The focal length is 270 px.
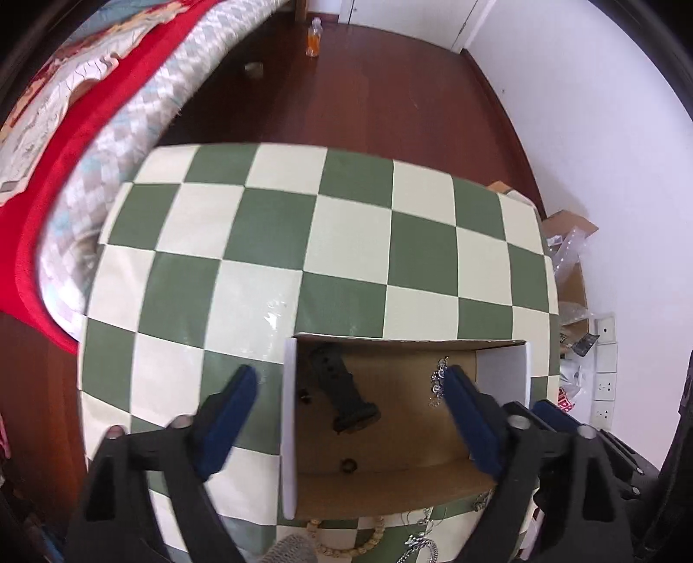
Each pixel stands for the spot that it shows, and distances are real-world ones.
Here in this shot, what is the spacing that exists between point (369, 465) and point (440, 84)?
162.1 centimetres

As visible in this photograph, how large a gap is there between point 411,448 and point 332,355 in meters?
0.126

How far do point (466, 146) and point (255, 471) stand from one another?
1237 mm

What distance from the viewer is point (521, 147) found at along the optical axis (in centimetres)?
92.0

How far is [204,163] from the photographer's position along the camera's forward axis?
9.19 inches

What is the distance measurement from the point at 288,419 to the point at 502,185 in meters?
0.492

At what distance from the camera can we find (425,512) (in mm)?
191

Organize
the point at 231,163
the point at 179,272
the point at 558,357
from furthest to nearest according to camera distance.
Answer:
the point at 558,357 → the point at 231,163 → the point at 179,272

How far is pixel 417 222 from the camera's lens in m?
0.259

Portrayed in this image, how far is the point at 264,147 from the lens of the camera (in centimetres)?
24.9

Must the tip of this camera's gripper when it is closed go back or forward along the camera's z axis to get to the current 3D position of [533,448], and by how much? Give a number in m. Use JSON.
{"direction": "back", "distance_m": 0.075}

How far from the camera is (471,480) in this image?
0.528 feet

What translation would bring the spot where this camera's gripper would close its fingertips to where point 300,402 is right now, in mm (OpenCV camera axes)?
(-38, 53, 69)

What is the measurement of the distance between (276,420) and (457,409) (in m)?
0.153

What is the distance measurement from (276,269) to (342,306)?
6.6 cm

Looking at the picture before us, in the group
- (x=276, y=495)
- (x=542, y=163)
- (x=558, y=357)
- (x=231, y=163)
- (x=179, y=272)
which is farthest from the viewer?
(x=542, y=163)

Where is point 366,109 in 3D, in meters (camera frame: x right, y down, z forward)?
(0.070, -0.734, 0.876)

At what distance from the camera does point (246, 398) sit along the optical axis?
94mm

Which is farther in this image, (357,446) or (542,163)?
(542,163)

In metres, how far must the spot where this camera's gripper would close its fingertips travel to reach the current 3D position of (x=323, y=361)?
0.042

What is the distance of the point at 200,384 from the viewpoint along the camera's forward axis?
18.8 cm

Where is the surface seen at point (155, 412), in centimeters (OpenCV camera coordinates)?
(-17.2, 10.6, 17.2)

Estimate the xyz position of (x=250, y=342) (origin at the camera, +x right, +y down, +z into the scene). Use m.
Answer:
(-0.081, 0.040, 0.205)

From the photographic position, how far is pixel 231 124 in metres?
0.756

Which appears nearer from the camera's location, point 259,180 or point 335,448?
point 335,448

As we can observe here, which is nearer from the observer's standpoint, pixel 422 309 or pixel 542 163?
pixel 422 309

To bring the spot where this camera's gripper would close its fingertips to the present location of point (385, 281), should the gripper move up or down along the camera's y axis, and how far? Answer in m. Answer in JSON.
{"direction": "up", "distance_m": 0.046}
